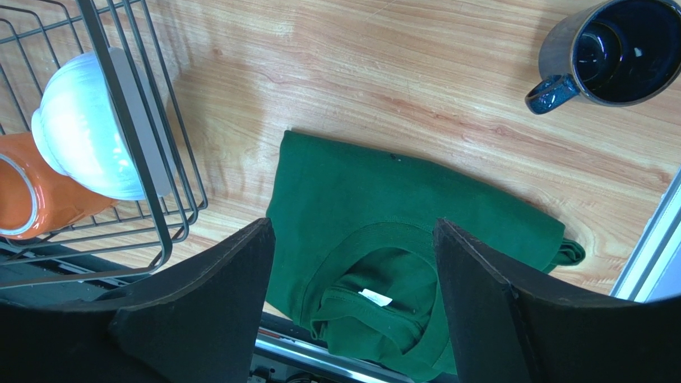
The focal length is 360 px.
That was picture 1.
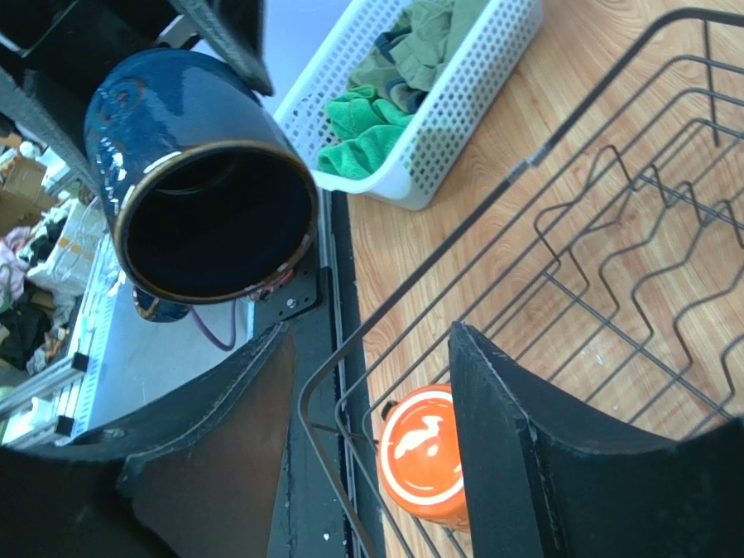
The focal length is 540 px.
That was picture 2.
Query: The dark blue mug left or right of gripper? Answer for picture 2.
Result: left
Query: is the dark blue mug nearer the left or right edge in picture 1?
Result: right
